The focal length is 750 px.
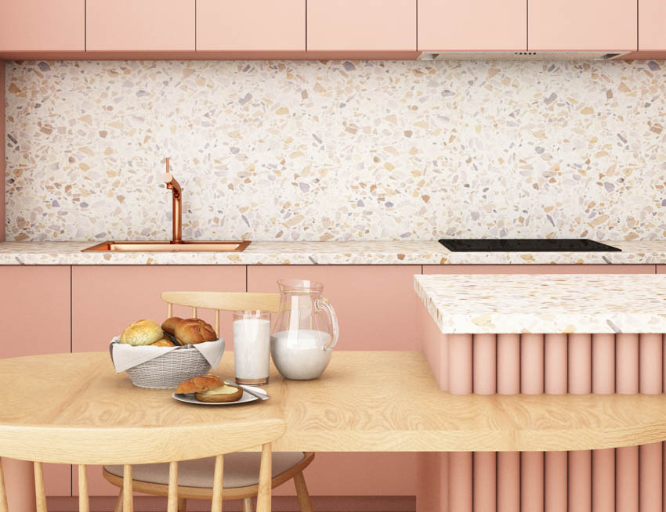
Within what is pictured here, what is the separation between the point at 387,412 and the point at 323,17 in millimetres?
2215

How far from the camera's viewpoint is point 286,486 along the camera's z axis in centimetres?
276

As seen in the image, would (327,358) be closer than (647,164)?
Yes

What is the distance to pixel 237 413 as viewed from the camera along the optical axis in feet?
4.03

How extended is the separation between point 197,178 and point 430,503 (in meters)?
2.24

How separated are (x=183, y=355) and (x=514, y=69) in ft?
8.48

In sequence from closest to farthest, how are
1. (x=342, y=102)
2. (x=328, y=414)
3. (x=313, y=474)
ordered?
(x=328, y=414), (x=313, y=474), (x=342, y=102)

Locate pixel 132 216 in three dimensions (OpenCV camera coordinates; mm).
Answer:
(-924, -182, 3463)

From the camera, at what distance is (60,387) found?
1409mm

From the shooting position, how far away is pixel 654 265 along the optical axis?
2836 millimetres

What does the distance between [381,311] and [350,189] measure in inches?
32.8

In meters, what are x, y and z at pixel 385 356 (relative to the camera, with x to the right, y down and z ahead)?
(0.12, 0.22, 1.67)

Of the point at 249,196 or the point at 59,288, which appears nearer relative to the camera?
the point at 59,288

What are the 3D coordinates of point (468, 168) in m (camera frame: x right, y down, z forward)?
(0.63, -0.40, 3.48)

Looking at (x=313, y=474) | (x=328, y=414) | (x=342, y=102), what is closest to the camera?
(x=328, y=414)

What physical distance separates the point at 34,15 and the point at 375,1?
1383mm

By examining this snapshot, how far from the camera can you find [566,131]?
137 inches

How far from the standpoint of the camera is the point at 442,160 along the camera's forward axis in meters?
3.48

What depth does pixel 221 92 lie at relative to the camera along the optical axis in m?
3.45

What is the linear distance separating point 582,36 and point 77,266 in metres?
2.20

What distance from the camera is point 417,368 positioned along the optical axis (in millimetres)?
1561

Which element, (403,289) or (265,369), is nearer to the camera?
(265,369)

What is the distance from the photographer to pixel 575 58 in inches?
130
